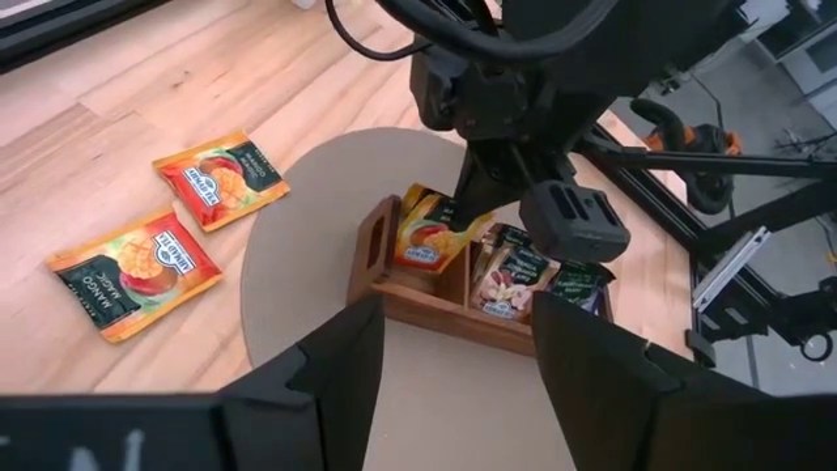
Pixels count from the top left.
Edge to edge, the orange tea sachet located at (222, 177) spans 7.4 cm.
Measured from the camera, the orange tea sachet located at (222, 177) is 32.2 cm away.
